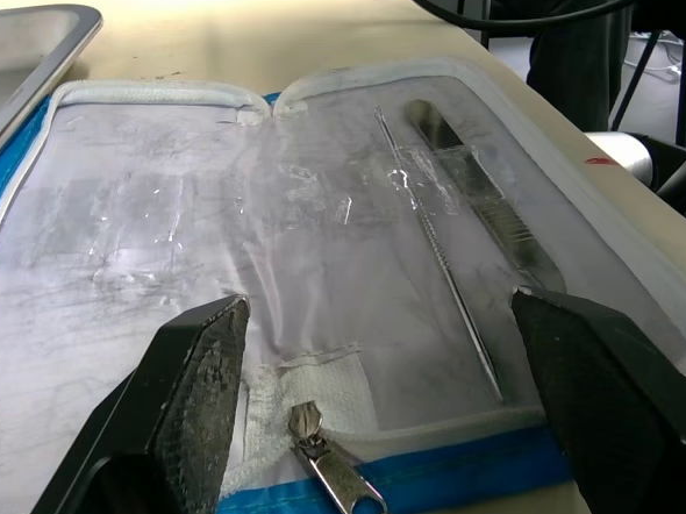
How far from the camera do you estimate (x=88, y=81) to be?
18.7cm

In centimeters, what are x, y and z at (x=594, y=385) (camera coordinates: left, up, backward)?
(-3.9, -2.0, -7.1)

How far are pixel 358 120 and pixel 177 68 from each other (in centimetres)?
12.2

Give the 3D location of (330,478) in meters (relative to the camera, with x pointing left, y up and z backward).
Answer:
(0.002, -0.040, -0.083)

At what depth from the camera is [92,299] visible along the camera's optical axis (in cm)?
11.1

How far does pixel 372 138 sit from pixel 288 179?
0.035 m

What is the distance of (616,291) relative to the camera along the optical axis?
10.6cm

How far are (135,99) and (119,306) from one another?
0.361ft

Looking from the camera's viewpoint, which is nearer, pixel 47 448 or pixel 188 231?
pixel 47 448

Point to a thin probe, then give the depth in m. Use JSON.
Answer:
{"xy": [438, 249], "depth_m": 0.120}

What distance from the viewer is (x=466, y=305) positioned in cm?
10.6

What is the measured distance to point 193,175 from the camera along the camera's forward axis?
0.487 ft

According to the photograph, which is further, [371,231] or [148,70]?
[148,70]

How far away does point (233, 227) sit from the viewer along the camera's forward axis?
0.129 meters

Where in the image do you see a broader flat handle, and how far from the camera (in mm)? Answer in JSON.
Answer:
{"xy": [478, 191], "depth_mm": 135}

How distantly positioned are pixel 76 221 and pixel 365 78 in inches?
4.85

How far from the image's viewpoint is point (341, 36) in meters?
0.248

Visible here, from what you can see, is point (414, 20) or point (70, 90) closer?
point (70, 90)

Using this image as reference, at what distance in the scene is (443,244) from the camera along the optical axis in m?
0.121
